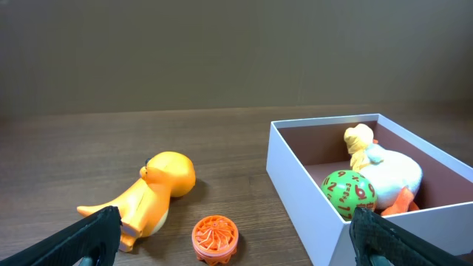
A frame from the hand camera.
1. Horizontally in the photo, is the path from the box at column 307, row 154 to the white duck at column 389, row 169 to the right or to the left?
right
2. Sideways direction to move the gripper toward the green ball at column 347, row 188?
right
